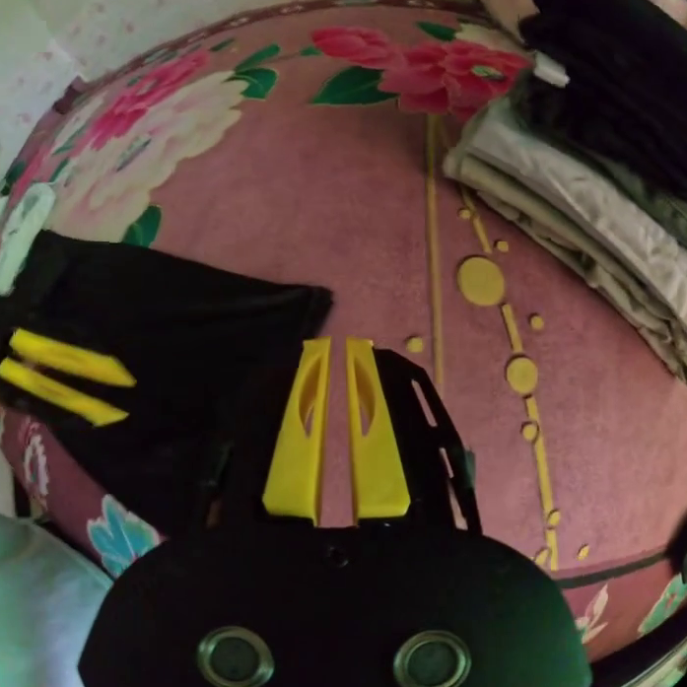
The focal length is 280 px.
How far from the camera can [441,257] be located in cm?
28.2

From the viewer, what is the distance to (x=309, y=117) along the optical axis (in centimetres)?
37.1

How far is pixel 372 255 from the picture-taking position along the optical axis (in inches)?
11.46

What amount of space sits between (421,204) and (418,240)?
0.178 feet

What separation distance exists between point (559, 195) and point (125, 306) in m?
0.53

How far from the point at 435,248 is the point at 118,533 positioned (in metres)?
0.55

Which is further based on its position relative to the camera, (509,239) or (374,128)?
(374,128)

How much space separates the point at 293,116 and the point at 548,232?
0.43 meters

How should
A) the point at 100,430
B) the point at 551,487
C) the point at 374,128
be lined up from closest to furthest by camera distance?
the point at 551,487, the point at 100,430, the point at 374,128

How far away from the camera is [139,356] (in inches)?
11.03

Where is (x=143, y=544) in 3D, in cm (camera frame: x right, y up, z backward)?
(-25.3, -25.8, -23.7)

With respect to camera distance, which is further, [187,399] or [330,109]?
[330,109]

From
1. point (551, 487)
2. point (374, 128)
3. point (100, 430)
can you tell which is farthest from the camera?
point (374, 128)

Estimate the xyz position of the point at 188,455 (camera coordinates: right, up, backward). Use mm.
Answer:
(-161, -117, -246)

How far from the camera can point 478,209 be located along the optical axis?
293mm

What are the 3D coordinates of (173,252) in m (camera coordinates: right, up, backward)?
(-0.234, 0.126, -0.326)

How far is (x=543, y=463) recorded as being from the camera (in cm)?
21.7

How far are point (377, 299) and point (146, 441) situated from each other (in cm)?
30.3

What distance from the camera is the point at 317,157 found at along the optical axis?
1.122 ft

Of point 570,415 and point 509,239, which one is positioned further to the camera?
point 509,239

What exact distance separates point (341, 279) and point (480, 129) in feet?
0.77

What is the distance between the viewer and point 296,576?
0.04m

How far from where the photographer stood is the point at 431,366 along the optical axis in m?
0.26
